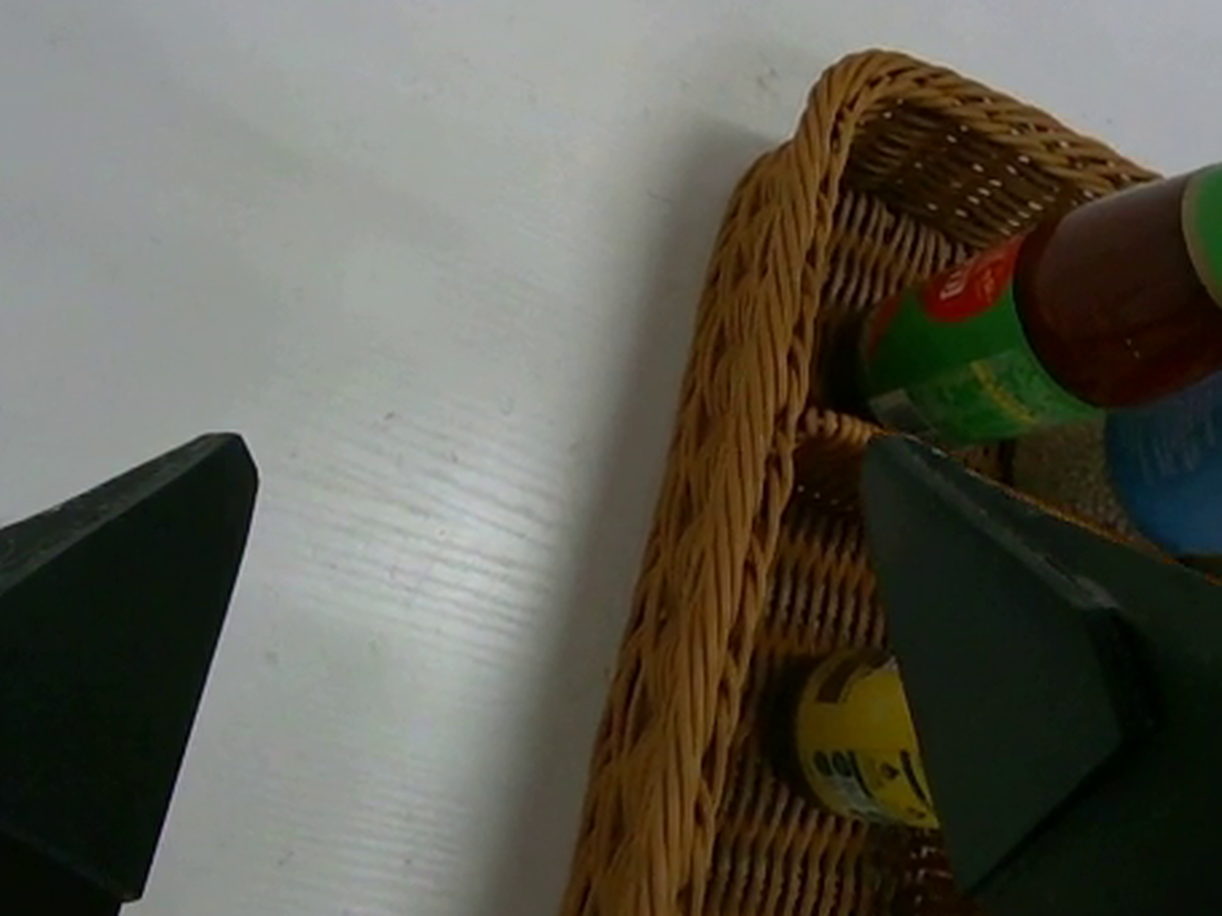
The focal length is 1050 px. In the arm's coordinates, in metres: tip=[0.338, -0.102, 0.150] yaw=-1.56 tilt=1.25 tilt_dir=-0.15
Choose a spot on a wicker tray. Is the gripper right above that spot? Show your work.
Wicker tray: pixel (686, 879)
Spot straight below the gripper: (344, 571)
Gap right in the image ≈ 0.064 m
Gap up in the image ≈ -0.069 m
Image right, in the arm's axes = (cos(yaw), sin(yaw)) = (cos(-1.56), sin(-1.56)) = (0.011, -1.000)
Image up, in the arm's axes = (-sin(yaw), cos(yaw)) = (1.000, 0.011)
Move = gap right * image right + gap up * image up = 0.064 * (0.011, -1.000) + (-0.069) * (1.000, 0.011) = (-0.068, -0.065) m
Goal = tip + move = (0.338, -0.102) + (-0.068, -0.065) = (0.270, -0.167) m
Length of the move = sqrt((-0.068)^2 + (-0.065)^2) = 0.094 m
Lined up (within 0.02 m)? 0.094 >= 0.02, so no
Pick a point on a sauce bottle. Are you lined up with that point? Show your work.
Sauce bottle: pixel (1145, 288)
Spot straight below the gripper: (344, 571)
Gap right in the image ≈ 0.148 m
Gap up in the image ≈ 0.053 m
Image right, in the arm's axes = (cos(yaw), sin(yaw)) = (cos(-1.56), sin(-1.56)) = (0.011, -1.000)
Image up, in the arm's axes = (-sin(yaw), cos(yaw)) = (1.000, 0.011)
Move = gap right * image right + gap up * image up = 0.148 * (0.011, -1.000) + 0.053 * (1.000, 0.011) = (0.055, -0.147) m
Goal = tip + move = (0.338, -0.102) + (0.055, -0.147) = (0.393, -0.249) m
Length of the move = sqrt(0.055^2 + (-0.147)^2) = 0.157 m
Lined up (within 0.02 m)? 0.157 >= 0.02, so no
